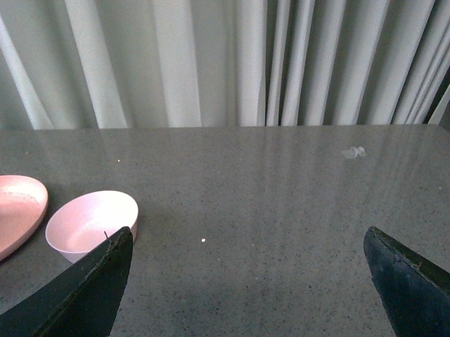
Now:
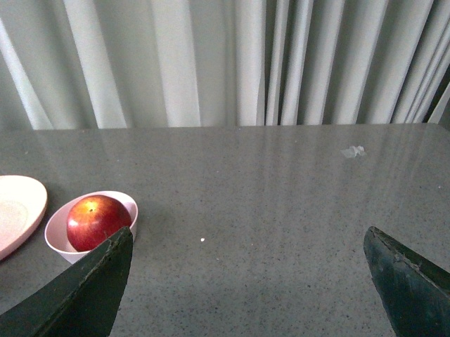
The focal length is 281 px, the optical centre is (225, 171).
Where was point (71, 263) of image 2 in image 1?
[71, 263]
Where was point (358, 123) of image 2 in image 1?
[358, 124]
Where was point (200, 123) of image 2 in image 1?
[200, 124]
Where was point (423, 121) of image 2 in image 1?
[423, 122]
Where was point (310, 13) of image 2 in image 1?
[311, 14]
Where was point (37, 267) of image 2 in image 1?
[38, 267]
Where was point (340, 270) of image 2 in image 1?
[341, 271]
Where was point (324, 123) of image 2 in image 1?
[325, 124]
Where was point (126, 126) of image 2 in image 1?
[126, 126]
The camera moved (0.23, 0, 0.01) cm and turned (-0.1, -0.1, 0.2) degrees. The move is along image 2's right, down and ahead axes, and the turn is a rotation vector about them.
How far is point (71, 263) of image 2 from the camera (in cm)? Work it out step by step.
Same point in image 1: (71, 263)
Lens distortion: small
Without the rotation = (71, 263) rotated by (0.1, 0.1, -0.2) degrees = (72, 263)
Parallax in x = 72 − 71 = 1 px, too small to triangulate
Depth by eye ≈ 37.5 cm
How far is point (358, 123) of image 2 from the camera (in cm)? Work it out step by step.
Same point in image 1: (358, 124)
Lens distortion: small
Without the rotation = (358, 124) rotated by (0.1, 0.1, -0.2) degrees = (358, 123)
Parallax in x = 358 − 358 = 0 px, too small to triangulate
Depth by eye ≈ 77.0 cm
